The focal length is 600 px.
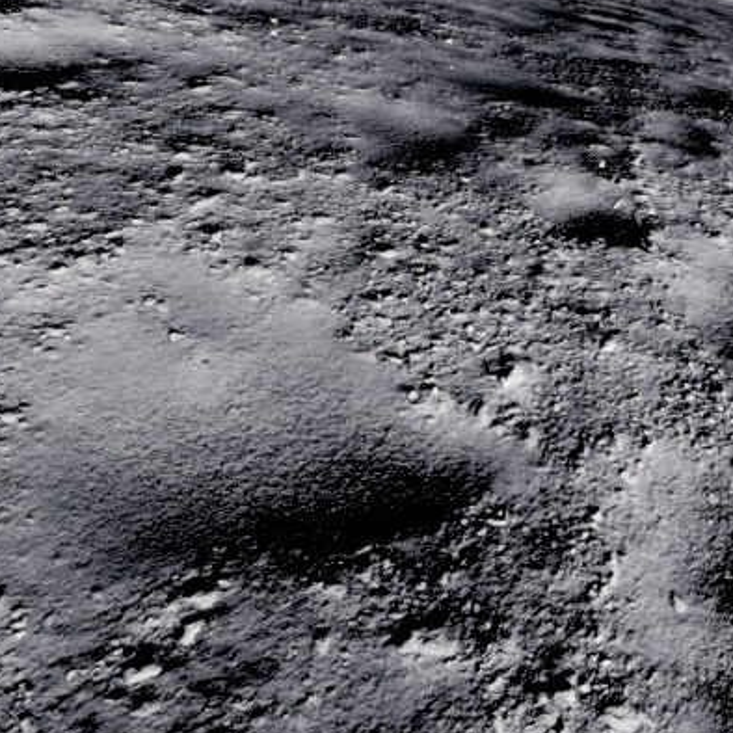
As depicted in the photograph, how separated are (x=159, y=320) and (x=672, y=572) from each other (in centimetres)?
199

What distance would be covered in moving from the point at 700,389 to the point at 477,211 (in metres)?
1.44

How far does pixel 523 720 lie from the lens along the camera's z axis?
5.04 ft

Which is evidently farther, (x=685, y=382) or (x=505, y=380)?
(x=685, y=382)

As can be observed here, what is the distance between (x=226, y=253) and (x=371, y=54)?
116 inches

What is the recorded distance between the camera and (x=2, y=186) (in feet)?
8.65

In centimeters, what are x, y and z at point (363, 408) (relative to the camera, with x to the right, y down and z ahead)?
(0, 15, 214)

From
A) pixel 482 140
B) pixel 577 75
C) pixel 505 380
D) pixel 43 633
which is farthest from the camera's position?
pixel 577 75

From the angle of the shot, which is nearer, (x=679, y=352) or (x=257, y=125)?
(x=679, y=352)

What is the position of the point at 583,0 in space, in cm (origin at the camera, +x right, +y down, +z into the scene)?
(341, -573, 902)

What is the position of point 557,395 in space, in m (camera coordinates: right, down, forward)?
(0.77, 0.11, 2.36)

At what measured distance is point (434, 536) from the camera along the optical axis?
186 centimetres

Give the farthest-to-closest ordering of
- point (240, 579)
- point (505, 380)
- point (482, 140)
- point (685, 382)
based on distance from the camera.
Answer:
1. point (482, 140)
2. point (685, 382)
3. point (505, 380)
4. point (240, 579)

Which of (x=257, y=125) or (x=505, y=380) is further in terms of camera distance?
(x=257, y=125)

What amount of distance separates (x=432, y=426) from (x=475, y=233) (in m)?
1.31

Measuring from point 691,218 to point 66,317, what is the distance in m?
3.49

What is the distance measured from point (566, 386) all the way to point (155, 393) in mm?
1568

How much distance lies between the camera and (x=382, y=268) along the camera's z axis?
2.70 metres

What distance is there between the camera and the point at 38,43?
12.0ft

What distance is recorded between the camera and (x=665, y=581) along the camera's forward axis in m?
1.88

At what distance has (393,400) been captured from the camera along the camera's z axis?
2192mm

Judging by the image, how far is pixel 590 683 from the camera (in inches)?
64.3

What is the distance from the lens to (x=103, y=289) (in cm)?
231
